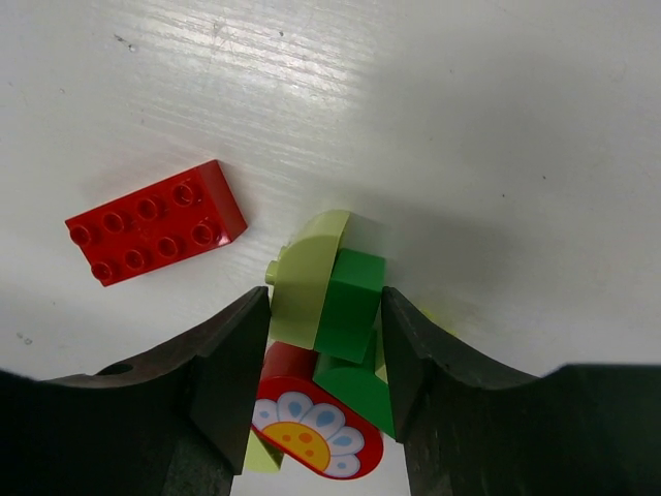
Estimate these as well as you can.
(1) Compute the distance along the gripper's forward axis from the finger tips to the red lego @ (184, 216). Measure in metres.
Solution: 0.025 m from the fingertips.
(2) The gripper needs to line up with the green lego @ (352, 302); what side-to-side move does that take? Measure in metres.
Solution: 0.011 m right to line up with the green lego @ (352, 302).
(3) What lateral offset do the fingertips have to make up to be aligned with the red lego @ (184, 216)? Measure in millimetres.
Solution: Should be 53 mm left.
